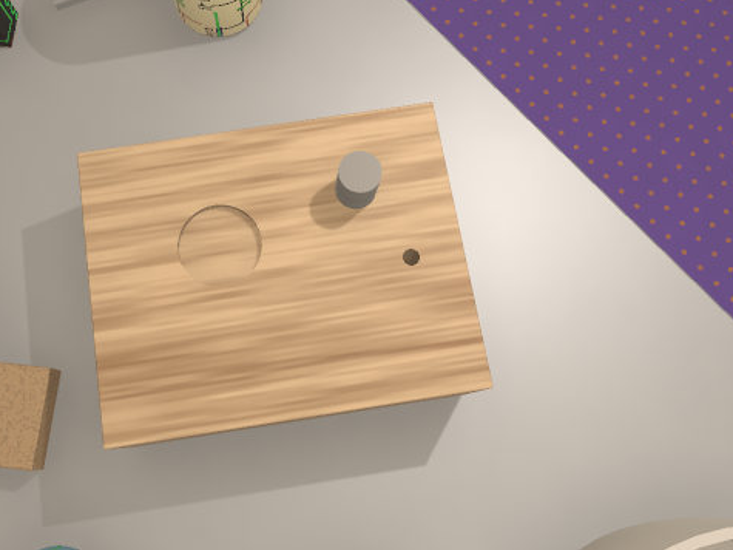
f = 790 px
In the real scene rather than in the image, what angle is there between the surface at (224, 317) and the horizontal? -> 0 degrees
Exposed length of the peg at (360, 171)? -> 0.026 metres
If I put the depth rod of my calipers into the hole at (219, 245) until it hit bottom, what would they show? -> 0.004 metres
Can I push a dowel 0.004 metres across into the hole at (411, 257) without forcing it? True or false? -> true
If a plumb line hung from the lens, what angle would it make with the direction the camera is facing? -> 12 degrees
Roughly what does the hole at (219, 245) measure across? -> 0.040 metres
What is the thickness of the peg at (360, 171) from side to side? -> 0.020 metres
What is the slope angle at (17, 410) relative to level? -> 0 degrees
